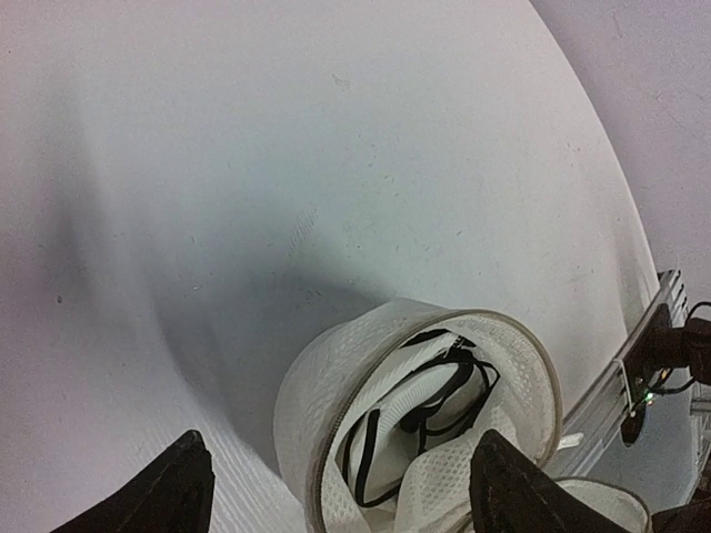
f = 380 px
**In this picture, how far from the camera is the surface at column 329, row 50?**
Maybe 33cm.

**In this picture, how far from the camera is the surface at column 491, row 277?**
Maybe 35cm.

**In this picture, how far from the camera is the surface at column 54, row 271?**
Maybe 21cm.

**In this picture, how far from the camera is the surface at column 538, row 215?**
Maybe 40cm.

